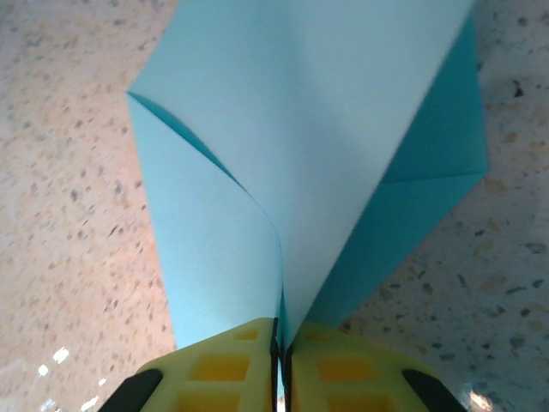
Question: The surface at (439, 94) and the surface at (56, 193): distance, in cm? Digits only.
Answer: 14.5

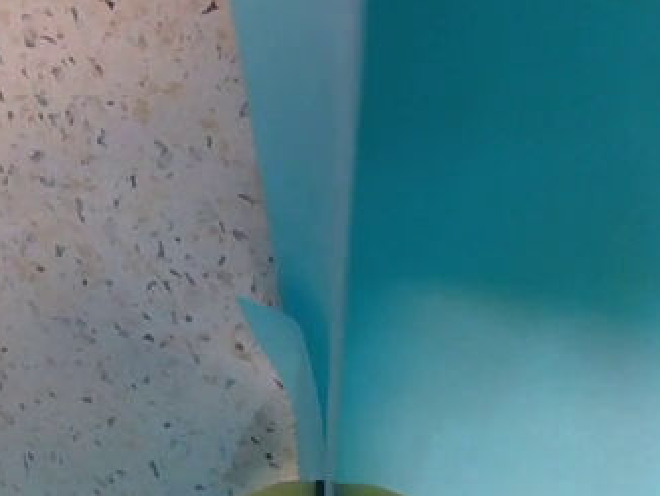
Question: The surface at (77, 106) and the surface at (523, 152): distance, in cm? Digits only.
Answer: 8.5

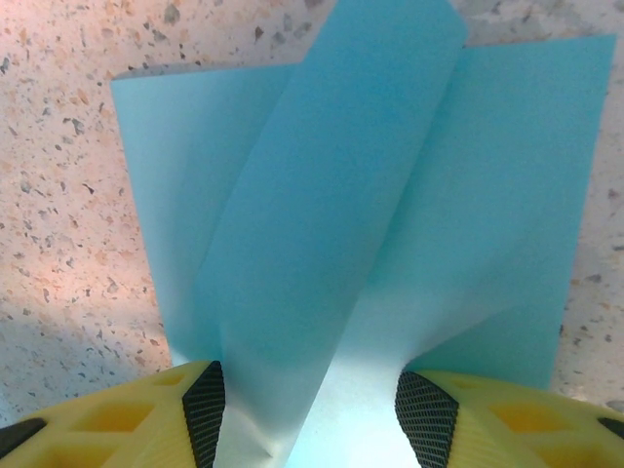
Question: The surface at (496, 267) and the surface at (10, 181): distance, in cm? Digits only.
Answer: 12.4

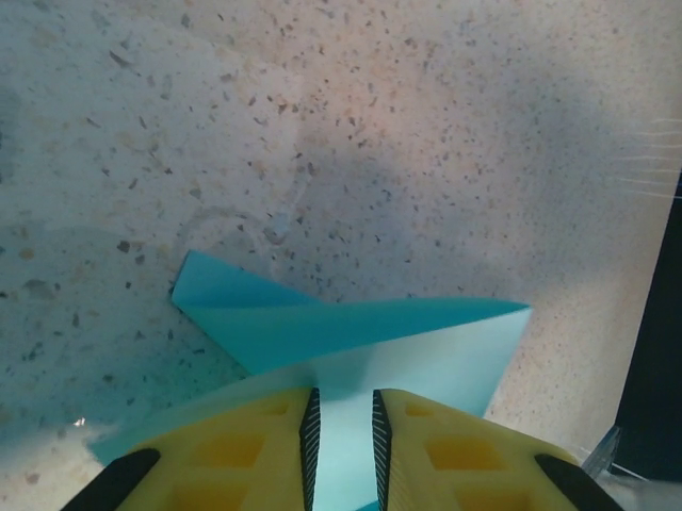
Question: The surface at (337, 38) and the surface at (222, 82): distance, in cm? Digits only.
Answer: 3.9

